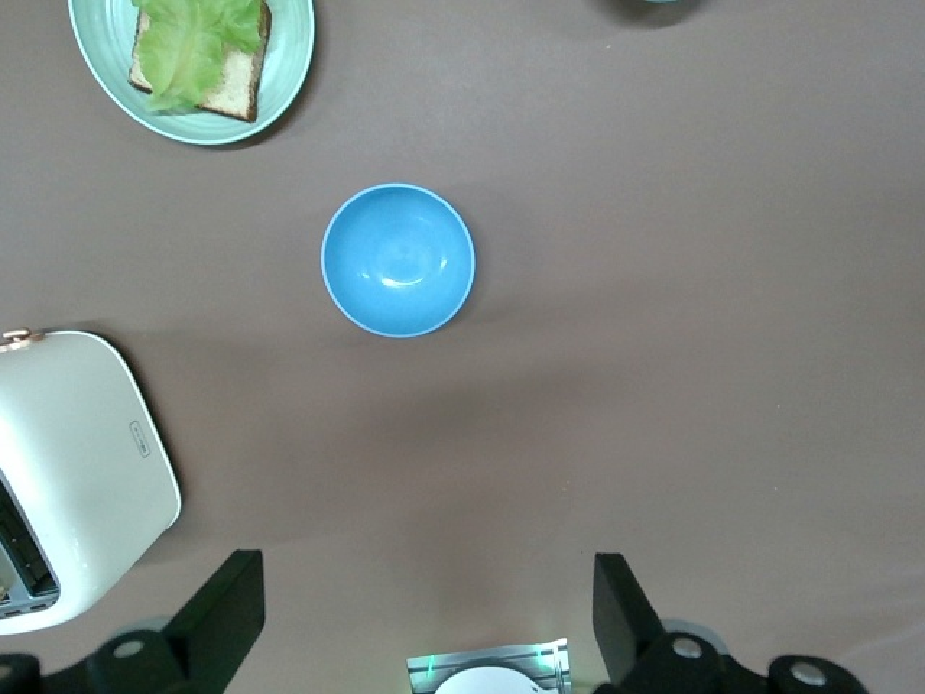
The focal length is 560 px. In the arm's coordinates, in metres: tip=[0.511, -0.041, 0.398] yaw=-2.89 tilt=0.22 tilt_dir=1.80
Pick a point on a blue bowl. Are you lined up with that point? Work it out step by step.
Blue bowl: pixel (396, 249)
Where the gripper would land: (456, 303)
Error right in the image ≈ -0.055 m
Error up in the image ≈ 0.044 m
Image right, in the arm's axes = (cos(yaw), sin(yaw)) = (cos(-2.89), sin(-2.89)) = (-0.969, -0.249)
Image up, in the arm's axes = (-sin(yaw), cos(yaw)) = (0.249, -0.969)
Move = error right × image right + error up × image up = -0.055 × (-0.969, -0.249) + 0.044 × (0.249, -0.969) = (0.064, -0.029) m
New position = tip + move = (0.511, -0.041) + (0.064, -0.029) = (0.575, -0.070) m
Length of the move = √(0.064² + (-0.029)²) = 0.070 m
Lined up (within 0.02 m)? 0.070 ≥ 0.02, so no
